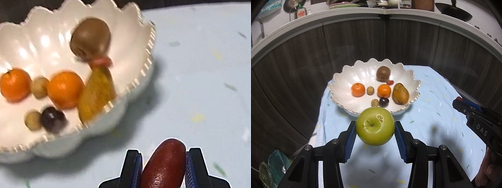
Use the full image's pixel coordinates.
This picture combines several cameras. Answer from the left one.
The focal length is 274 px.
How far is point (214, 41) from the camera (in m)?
0.389
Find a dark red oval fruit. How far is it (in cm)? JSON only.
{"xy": [163, 178], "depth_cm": 10.3}
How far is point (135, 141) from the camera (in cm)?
27.7
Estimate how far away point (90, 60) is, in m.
0.376
